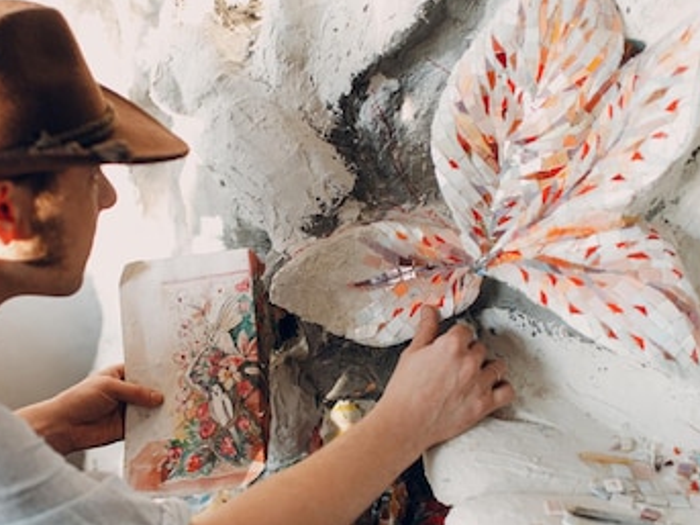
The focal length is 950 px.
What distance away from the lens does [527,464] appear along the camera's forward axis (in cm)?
98

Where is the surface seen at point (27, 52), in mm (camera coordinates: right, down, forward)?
(-266, -173, 783)

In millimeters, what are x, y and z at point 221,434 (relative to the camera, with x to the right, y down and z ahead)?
(-147, 196, 1078)

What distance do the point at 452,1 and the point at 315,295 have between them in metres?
0.36

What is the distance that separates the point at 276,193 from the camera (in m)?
1.12

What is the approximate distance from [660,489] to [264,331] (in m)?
0.48

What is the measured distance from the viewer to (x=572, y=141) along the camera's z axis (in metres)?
0.97

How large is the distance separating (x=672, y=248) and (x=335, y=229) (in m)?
0.40

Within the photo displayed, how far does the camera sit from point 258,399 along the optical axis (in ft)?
3.62

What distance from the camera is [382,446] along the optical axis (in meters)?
0.97

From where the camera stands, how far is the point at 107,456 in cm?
180

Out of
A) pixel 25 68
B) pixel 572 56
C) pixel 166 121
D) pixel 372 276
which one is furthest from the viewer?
pixel 166 121

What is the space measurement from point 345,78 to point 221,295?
0.98 feet

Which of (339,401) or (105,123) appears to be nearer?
(105,123)

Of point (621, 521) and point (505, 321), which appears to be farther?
point (505, 321)

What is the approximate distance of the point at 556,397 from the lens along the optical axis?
1.11 metres

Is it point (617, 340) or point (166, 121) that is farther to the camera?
point (166, 121)

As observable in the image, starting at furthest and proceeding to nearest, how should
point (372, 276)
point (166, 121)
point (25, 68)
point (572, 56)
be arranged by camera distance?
point (166, 121)
point (372, 276)
point (572, 56)
point (25, 68)

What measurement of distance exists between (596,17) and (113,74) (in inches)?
31.0

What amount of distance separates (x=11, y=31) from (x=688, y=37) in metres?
0.58

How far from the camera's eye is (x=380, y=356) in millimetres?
1232

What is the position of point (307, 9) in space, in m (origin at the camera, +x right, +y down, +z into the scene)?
(-0.05, -0.28, 1.09)

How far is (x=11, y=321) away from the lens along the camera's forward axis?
1.85 metres
